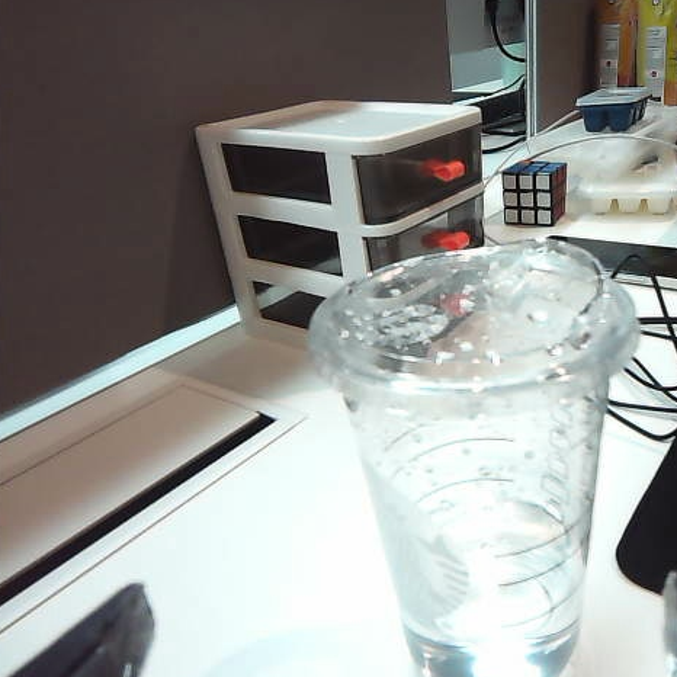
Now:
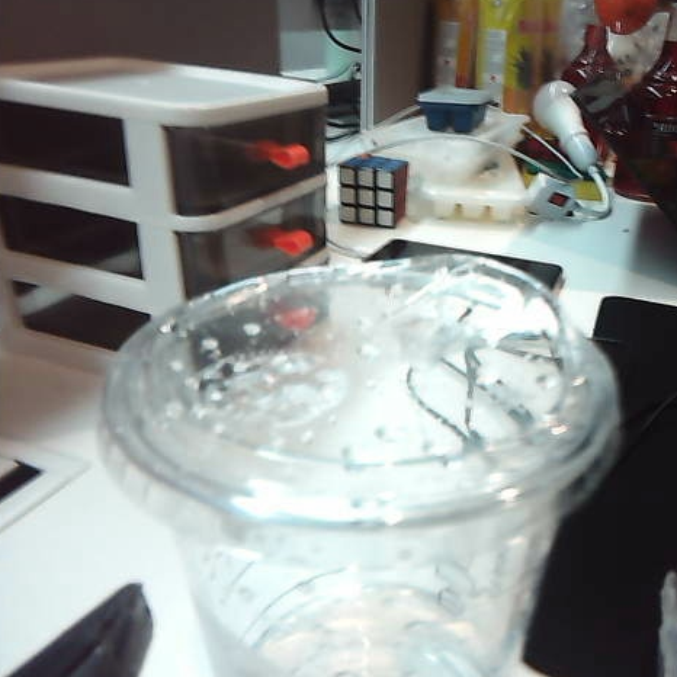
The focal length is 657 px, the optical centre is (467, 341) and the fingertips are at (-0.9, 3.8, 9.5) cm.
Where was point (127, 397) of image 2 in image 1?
[320, 330]
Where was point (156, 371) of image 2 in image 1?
[336, 315]
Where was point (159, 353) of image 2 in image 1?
[339, 306]
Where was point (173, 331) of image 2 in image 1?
[349, 294]
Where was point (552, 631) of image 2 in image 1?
[642, 545]
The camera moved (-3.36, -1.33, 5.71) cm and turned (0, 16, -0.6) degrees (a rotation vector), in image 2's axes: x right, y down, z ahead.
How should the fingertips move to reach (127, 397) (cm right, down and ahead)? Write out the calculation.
Same point in image 1: (320, 330)
Lens distortion: small
With the camera's turn undone = (320, 330) rotated by (0, -16, 0.6) degrees = (109, 326)
Disparity in y = 326 - 397 = -71 px
Pixels from centre = 326 - 341 = -15 px
Depth = (focal length * move down - pixels from centre * move ahead) / disparity = (657 * (-1.33) - (-15) * 5.71) / (-71) = (-873.81 - (-85.65)) / (-71) = -788.16 / (-71) = 11.1 cm
Right of the camera = (x - centre x) * depth / focal length = (127 - 467) * 11.1 / 657 = -5.7 cm
Down from the camera = (y - centre y) * depth / focal length = (397 - 341) * 11.1 / 657 = 0.9 cm
From the fingertips = (right, down, depth) - fingertips = (-5.7, 0.9, 11.1) - (-0.9, 3.8, 9.5) = (-4.8, -2.9, 1.6) cm
Between the fingers? no
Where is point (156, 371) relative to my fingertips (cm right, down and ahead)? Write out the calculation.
Same point in image 1: (336, 315)
Lens distortion: small
With the camera's turn undone = (336, 315) rotated by (0, -16, 0.6) degrees = (129, 310)
Disparity in y = 310 - 371 = -61 px
Pixels from centre = 310 - 341 = -31 px
Depth = (focal length * move down - pixels from centre * move ahead) / disparity = (657 * (-1.33) - (-31) * 5.71) / (-61) = (-873.81 - (-177.01)) / (-61) = -696.8 / (-61) = 11.4 cm
Right of the camera = (x - centre x) * depth / focal length = (156 - 467) * 11.4 / 657 = -5.4 cm
Down from the camera = (y - centre y) * depth / focal length = (371 - 341) * 11.4 / 657 = 0.5 cm
From the fingertips = (right, down, depth) - fingertips = (-5.4, 0.5, 11.4) - (-0.9, 3.8, 9.5) = (-4.5, -3.3, 1.9) cm
Between the fingers? no
